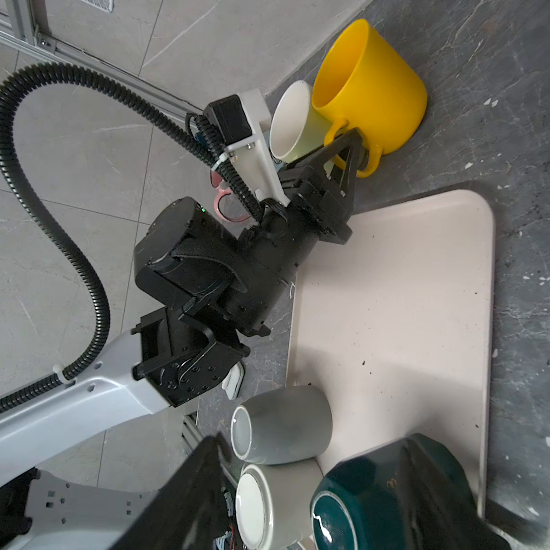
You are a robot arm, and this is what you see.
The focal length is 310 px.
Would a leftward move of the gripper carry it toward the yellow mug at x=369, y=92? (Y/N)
N
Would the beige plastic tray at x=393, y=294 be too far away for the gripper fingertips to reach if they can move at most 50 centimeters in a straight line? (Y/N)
N
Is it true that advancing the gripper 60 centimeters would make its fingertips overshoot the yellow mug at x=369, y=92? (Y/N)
Y
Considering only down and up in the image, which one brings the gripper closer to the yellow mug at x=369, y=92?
up
